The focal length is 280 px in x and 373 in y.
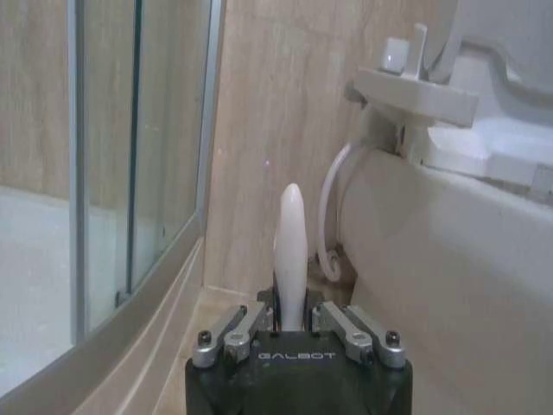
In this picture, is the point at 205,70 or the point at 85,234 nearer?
the point at 85,234

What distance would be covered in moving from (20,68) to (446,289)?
0.994 meters

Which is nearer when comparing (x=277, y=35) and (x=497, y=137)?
(x=497, y=137)

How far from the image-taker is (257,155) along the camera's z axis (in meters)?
0.718

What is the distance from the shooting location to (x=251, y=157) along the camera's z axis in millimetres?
718

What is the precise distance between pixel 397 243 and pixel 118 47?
17.88 inches

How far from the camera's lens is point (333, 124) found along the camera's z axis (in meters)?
0.724

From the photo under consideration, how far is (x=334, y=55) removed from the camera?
2.281ft

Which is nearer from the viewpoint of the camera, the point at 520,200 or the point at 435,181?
the point at 520,200

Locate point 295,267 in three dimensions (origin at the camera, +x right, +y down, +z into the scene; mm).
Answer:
(11, 25, 184)

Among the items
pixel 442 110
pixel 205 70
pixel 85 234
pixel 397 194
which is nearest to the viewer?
pixel 442 110

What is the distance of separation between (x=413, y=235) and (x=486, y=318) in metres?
0.128

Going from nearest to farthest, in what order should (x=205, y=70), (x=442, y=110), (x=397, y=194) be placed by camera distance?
(x=442, y=110) < (x=397, y=194) < (x=205, y=70)

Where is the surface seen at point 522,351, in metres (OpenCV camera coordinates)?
(0.224, 0.092, 0.254)

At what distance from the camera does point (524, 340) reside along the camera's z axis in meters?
0.252

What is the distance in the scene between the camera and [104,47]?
1.116ft

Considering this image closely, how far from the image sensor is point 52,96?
72.4 cm

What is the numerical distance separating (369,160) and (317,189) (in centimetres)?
22.0

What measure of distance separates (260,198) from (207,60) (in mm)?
283

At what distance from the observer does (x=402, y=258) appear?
0.426m

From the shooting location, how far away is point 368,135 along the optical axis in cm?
55.7

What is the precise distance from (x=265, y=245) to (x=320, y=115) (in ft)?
0.960

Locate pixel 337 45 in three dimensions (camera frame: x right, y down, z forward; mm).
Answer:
(148, -320, 693)
